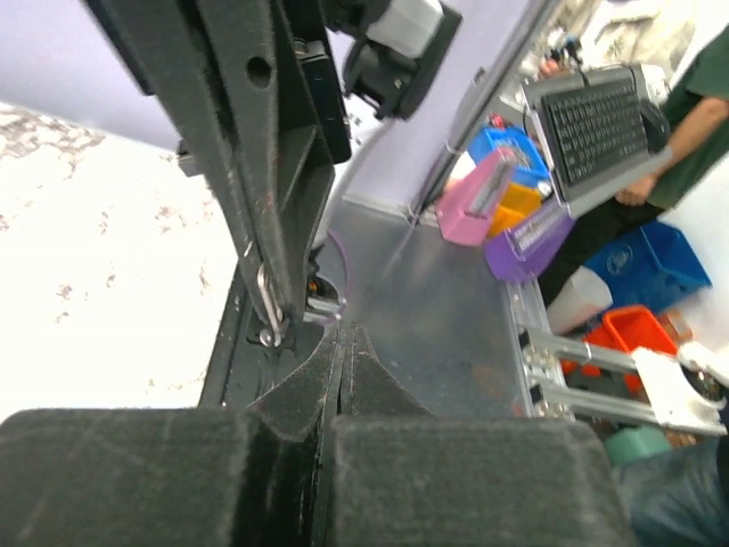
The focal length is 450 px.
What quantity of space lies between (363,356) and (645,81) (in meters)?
0.940

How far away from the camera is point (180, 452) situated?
0.105 feet

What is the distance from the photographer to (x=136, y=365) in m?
0.566

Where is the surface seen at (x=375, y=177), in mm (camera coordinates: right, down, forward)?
(16, -204, 894)

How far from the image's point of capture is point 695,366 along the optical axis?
803 mm

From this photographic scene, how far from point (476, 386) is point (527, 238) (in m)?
0.324

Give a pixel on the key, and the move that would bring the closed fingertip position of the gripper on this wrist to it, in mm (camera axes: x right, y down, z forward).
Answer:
[270,305], offset (-26, -10, 2)

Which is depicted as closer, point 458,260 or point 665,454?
point 458,260

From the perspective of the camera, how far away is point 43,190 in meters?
0.666

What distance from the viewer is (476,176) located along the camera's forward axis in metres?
0.885

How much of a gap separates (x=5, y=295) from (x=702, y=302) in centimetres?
255.6

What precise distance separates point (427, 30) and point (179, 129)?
14.80 inches

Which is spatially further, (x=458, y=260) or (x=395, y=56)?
(x=458, y=260)

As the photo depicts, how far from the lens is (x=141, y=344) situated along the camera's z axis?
58.5 cm

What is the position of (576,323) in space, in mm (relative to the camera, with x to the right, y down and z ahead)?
(948, 200, 2009)

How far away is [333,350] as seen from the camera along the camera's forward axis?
12.0cm

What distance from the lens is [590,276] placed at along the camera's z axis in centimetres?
201.7

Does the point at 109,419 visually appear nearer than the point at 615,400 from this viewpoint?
Yes
